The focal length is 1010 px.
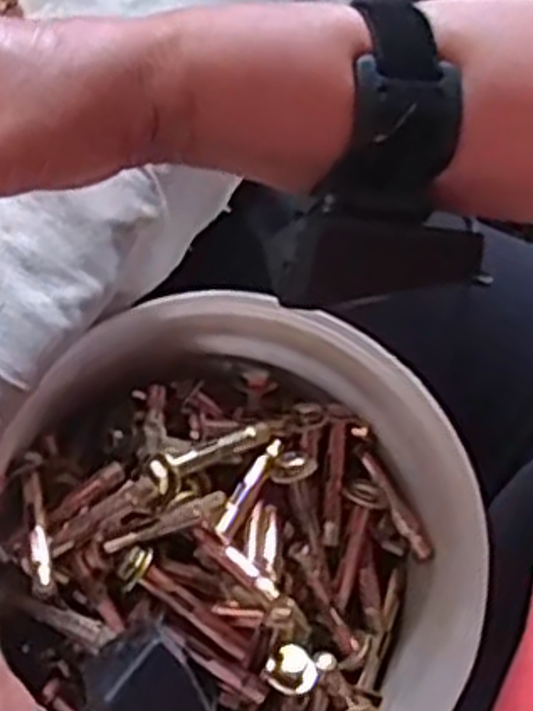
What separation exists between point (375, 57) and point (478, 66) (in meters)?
0.03

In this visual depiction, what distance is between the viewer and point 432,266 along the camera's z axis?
0.35 metres

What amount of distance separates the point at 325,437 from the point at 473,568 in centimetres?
8.7

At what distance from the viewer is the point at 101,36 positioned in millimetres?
293

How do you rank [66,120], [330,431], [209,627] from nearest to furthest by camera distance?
[66,120]
[209,627]
[330,431]

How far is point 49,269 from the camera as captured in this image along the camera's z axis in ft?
1.33

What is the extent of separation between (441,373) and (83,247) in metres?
0.19

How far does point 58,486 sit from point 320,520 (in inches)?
4.84

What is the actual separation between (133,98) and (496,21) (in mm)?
121

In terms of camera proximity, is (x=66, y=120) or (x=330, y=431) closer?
(x=66, y=120)

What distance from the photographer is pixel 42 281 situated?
40.2 cm

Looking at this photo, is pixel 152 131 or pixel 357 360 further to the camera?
pixel 357 360

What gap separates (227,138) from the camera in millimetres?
320

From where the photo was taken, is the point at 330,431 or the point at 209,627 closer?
the point at 209,627

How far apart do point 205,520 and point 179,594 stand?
1.29 inches

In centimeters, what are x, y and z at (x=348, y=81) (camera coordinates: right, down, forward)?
(2.6, -8.6, 31.3)

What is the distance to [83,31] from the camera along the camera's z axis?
29.5 centimetres

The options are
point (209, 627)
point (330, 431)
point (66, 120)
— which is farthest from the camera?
point (330, 431)

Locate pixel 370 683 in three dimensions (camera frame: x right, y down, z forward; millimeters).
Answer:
(47, 150, 493)

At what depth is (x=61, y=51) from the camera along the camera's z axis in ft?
0.94

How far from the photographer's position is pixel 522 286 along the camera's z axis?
49.9cm

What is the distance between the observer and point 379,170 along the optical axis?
1.086 feet

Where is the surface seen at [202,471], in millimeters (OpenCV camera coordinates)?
(-29, 52, 461)
